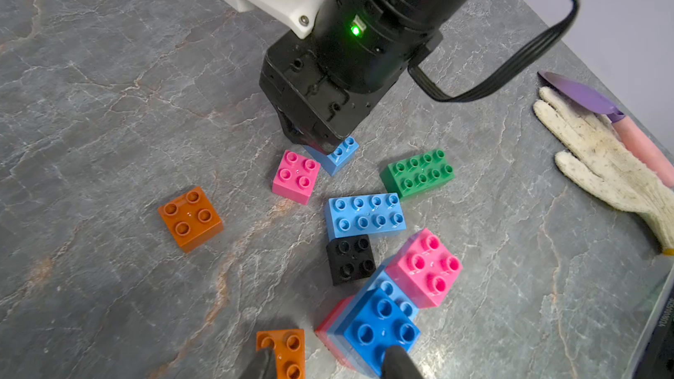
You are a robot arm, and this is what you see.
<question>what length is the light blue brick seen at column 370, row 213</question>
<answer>Around 6.5 centimeters</answer>
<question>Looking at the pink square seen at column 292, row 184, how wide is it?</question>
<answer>Around 3.1 centimeters</answer>
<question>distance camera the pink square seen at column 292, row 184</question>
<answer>Around 22.8 centimeters</answer>
